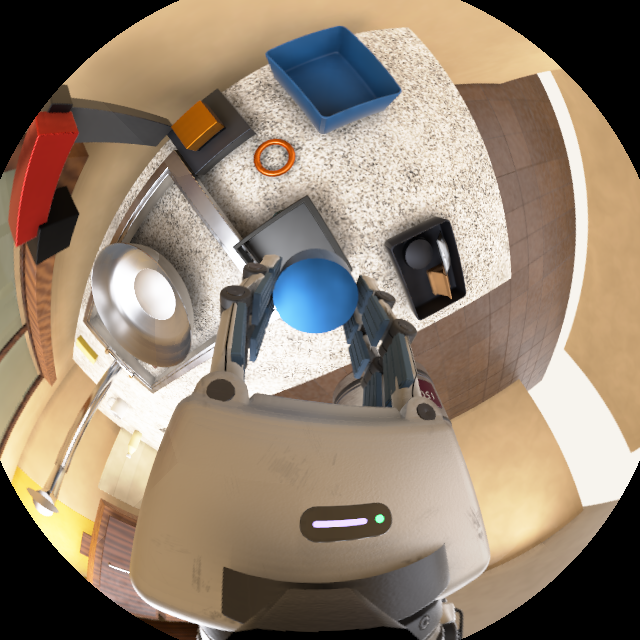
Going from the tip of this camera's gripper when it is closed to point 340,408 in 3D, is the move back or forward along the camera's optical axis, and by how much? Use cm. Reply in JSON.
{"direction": "back", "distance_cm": 9.1}

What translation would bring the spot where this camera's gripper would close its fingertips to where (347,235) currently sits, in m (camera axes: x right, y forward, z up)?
(0.054, 0.210, 0.142)

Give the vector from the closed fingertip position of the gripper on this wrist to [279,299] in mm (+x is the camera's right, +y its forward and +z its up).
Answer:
(-25, -3, 4)

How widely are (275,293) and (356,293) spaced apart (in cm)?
5.6

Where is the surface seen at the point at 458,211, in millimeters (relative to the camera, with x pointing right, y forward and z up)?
(279, 321, 219)

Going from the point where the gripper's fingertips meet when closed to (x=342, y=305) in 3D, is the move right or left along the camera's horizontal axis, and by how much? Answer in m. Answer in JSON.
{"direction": "right", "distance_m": 0.020}

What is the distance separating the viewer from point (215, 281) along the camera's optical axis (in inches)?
15.71

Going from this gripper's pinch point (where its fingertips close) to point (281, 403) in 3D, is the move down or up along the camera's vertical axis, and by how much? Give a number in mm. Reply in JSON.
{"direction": "down", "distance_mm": 34}

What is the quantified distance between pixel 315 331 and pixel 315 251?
6.0 centimetres

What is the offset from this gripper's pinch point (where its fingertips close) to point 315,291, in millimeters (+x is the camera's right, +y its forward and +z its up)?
(1, -5, 9)

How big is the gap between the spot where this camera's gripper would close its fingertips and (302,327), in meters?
0.022

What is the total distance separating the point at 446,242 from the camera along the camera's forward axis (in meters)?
0.352

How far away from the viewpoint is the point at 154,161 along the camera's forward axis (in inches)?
9.41

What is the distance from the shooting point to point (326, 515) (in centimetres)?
2.8

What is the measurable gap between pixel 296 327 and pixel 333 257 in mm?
59

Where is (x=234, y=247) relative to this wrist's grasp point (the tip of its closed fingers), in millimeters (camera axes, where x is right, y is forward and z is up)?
(-131, 152, 104)

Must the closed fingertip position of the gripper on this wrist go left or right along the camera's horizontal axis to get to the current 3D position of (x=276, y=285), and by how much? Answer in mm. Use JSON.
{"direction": "left", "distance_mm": 26}

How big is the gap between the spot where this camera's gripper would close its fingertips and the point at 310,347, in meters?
0.363

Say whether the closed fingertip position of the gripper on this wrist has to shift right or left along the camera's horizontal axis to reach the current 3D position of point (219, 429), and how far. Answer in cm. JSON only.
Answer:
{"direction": "left", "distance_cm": 1.8}

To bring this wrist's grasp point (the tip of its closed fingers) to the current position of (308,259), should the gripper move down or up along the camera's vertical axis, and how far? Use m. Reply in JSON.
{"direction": "up", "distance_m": 0.028}
